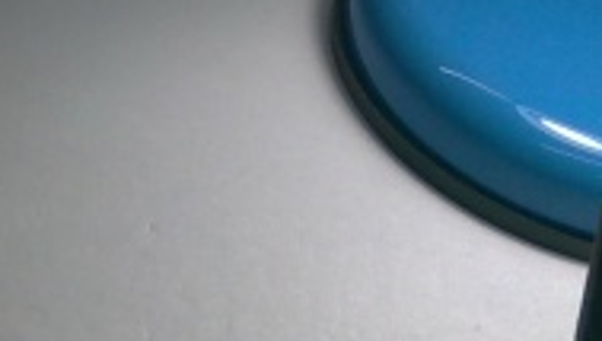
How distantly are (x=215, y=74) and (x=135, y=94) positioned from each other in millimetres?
22

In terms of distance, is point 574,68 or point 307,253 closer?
point 307,253

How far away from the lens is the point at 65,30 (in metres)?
0.183

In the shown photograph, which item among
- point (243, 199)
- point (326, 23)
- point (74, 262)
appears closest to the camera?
point (74, 262)

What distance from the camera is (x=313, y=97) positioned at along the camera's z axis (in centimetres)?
18.4

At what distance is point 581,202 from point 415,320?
46 millimetres

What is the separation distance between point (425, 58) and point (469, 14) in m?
0.019

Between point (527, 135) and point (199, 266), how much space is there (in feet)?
0.252

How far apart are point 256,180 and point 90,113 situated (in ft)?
0.145

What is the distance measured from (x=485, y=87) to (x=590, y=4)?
4.6cm

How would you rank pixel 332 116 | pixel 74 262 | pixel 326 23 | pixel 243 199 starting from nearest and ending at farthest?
pixel 74 262
pixel 243 199
pixel 332 116
pixel 326 23

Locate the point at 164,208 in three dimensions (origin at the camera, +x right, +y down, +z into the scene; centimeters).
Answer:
(-3.1, 0.9, 15.1)

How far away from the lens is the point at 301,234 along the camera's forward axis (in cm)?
15.5

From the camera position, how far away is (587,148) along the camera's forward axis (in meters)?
0.159

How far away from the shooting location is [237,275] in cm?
14.4

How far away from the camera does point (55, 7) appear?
18.8cm

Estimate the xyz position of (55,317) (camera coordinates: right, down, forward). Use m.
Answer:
(-0.048, 0.029, 0.129)

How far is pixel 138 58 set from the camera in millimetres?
181

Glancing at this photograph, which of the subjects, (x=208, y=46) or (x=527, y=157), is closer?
(x=527, y=157)

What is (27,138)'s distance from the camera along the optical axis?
0.512 ft

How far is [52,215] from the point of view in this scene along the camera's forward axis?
0.472 ft

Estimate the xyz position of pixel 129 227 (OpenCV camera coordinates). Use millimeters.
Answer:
(-38, 12, 146)

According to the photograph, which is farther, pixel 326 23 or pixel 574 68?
pixel 326 23
